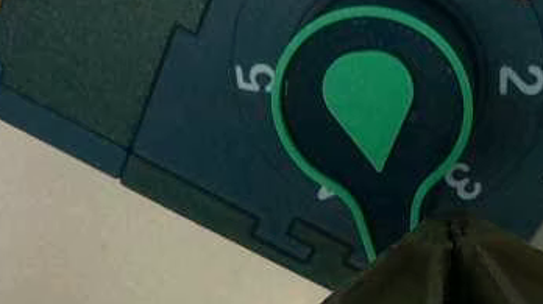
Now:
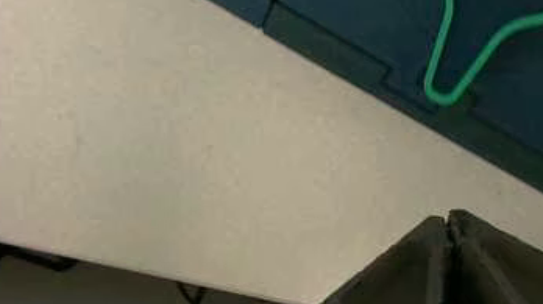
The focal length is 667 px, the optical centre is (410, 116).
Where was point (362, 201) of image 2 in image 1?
[268, 298]
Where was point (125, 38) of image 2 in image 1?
[5, 139]
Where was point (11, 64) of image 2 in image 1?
out of view
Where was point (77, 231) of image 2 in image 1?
out of view
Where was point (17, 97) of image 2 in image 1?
out of view
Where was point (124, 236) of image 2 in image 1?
out of view
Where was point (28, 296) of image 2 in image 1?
out of view
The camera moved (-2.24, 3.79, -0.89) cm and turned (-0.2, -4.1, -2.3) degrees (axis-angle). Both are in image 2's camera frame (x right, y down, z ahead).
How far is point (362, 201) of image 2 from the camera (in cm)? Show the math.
Same point in image 1: (268, 298)
Lens distortion: small
With the camera's turn undone = (268, 298) rotated by (0.2, 4.1, 2.3) degrees = (310, 288)
Parallax in y = 288 - 201 = 87 px
Pixels from centre = 288 - 116 = 172 px
Depth = (focal length × move down - pixels from centre × move ahead) / parallax = (667 × 3.79 - 172 × (-0.89)) / 87 = (2527.93 - (-153.08)) / 87 = 2681.01 / 87 = 30.8 cm
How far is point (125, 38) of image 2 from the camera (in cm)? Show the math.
Same point in image 1: (5, 139)
Lens distortion: small
With the camera's turn undone = (5, 139) rotated by (0.2, 4.1, 2.3) degrees = (67, 121)
Parallax in y = 121 - 38 = 83 px
Pixels from centre = 121 - 116 = 5 px
Depth = (focal length × move down - pixels from centre × move ahead) / parallax = (667 × 3.79 - 5 × (-0.89)) / 83 = (2527.93 - (-4.45)) / 83 = 2532.38 / 83 = 30.5 cm
